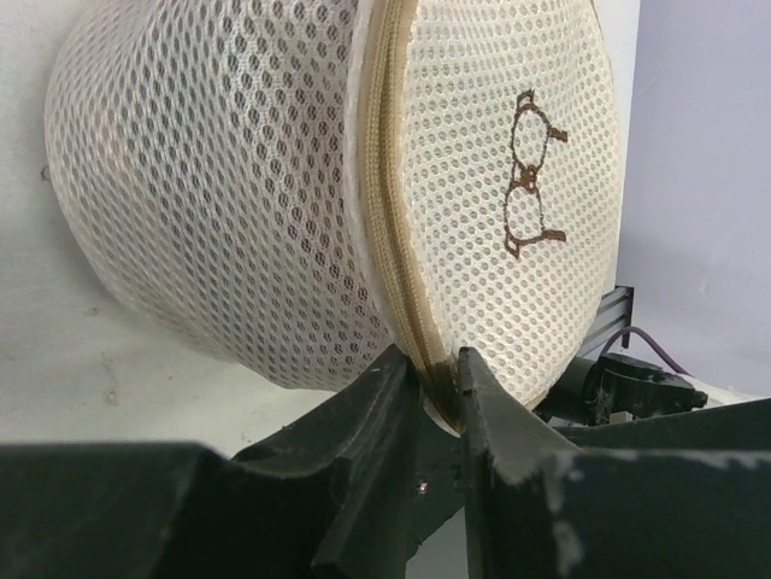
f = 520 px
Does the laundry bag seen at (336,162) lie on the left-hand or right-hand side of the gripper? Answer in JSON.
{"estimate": "left"}
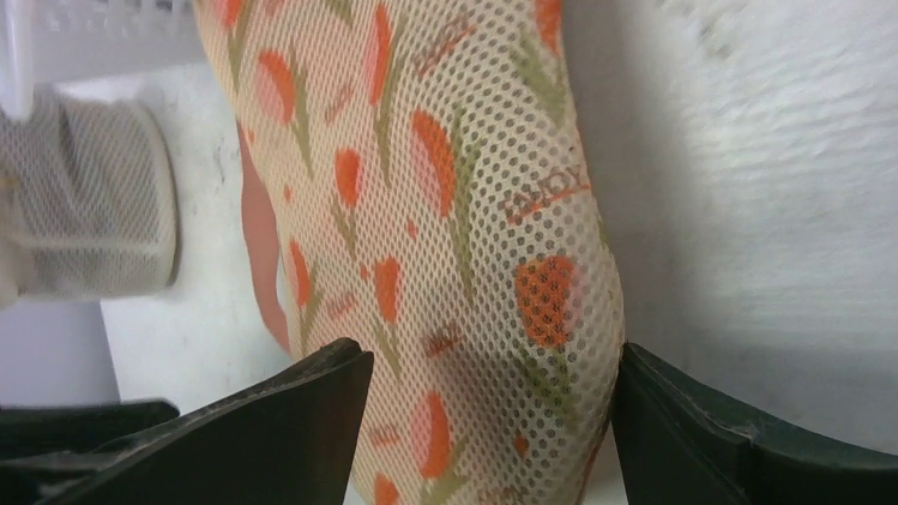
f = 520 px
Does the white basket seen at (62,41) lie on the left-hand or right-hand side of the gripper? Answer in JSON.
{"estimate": "left"}
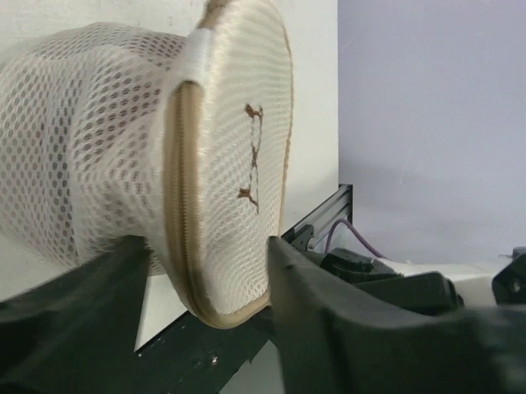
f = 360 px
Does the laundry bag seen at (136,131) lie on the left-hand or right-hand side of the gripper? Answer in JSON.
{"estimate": "left"}
